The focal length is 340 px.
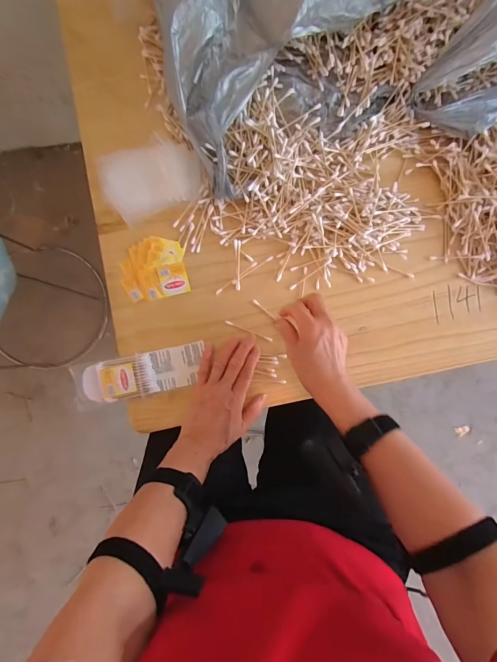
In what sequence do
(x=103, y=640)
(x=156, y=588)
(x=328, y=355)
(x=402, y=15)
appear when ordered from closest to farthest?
(x=103, y=640) → (x=156, y=588) → (x=328, y=355) → (x=402, y=15)

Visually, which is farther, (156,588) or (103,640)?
(156,588)

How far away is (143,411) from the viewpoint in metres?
0.468

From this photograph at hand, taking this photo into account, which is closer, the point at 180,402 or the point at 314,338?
the point at 314,338

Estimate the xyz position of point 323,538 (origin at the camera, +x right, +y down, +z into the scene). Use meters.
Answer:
(0.087, 0.239, 0.392)

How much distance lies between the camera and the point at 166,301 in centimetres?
47.8

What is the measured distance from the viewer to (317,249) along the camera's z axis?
0.482m

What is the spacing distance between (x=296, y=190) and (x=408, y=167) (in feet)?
0.553

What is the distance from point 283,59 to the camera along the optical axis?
0.457 metres

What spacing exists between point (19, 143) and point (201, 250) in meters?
0.755

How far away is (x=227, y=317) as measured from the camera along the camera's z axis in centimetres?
47.7

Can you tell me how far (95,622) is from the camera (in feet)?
0.768

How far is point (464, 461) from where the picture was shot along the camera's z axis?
949 millimetres

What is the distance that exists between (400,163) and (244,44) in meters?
0.263

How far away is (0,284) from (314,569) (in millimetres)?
600

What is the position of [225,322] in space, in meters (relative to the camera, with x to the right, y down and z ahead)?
(-0.032, -0.011, 0.476)

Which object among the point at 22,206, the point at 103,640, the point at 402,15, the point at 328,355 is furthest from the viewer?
the point at 22,206

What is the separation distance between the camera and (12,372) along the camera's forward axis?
88.2 cm

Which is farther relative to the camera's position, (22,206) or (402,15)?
(22,206)

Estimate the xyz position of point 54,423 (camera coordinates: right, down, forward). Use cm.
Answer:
(-53.6, 25.6, 94.4)

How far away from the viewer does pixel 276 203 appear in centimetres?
46.9

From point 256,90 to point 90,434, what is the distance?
886mm

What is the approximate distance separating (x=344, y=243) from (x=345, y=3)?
0.274 meters
